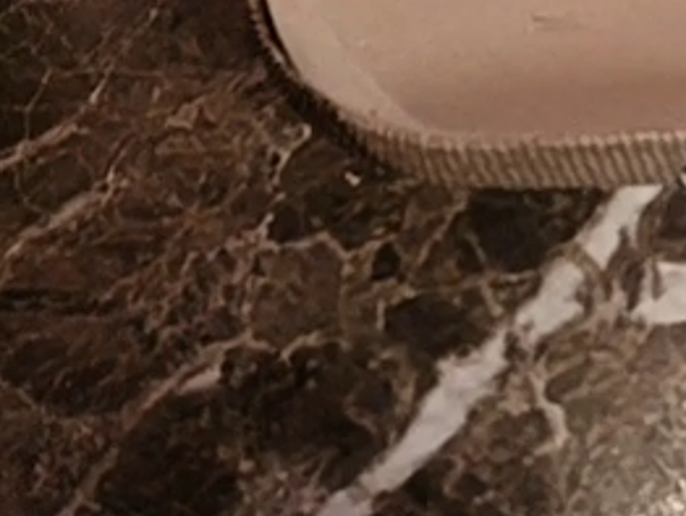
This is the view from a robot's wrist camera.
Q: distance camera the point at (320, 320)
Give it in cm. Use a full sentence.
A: Looking through the camera, the point at (320, 320) is about 11.9 centimetres away.
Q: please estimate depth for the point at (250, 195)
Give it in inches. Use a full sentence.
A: Relative to the camera, the point at (250, 195) sits at a depth of 4.7 inches.
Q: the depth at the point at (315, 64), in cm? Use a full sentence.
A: Measured from the camera, the point at (315, 64) is 8.7 centimetres away.
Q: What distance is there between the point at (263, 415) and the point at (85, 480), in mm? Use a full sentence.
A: A string stretched from the point at (263, 415) to the point at (85, 480) would measure 27 millimetres.
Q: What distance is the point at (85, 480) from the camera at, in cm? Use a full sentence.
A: In this image, the depth of the point at (85, 480) is roughly 11.9 centimetres.
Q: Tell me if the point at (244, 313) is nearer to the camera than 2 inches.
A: No
